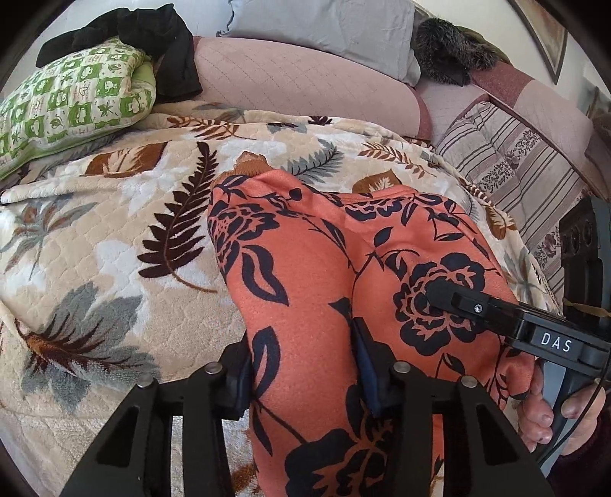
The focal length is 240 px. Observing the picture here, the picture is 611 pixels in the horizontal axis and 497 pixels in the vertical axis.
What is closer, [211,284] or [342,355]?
[342,355]

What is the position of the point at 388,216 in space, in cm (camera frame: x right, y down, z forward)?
(6.9, -3.8, 18.4)

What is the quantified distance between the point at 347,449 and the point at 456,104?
3.076 feet

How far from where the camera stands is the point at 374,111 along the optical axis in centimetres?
49.8

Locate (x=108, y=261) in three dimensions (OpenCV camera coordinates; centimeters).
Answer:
(-17.5, -0.1, 15.4)

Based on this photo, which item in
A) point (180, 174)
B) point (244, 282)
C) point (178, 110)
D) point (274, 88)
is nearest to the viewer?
point (244, 282)

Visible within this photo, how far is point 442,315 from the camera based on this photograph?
5.23 inches

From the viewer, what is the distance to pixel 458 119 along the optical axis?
21.55 inches

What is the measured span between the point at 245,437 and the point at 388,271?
145 millimetres

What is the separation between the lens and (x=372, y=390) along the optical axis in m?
0.070

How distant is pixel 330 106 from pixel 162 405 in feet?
1.932

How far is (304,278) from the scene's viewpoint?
0.331ft

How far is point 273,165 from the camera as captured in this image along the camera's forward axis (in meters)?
0.313

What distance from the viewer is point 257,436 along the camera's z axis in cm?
7.1

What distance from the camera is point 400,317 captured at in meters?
0.140

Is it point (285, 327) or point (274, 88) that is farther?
point (274, 88)

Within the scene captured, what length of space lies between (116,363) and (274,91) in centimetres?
52.4

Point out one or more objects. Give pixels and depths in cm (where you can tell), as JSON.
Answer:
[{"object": "leaf-patterned blanket", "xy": [114, 215], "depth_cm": 18.5}, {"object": "pink quilted bolster", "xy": [297, 80], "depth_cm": 40.1}, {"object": "green-and-white patterned pillow", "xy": [71, 99]}, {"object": "black garment", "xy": [153, 42]}, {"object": "grey pillow", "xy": [324, 26]}, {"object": "striped cushion", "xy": [516, 164]}]
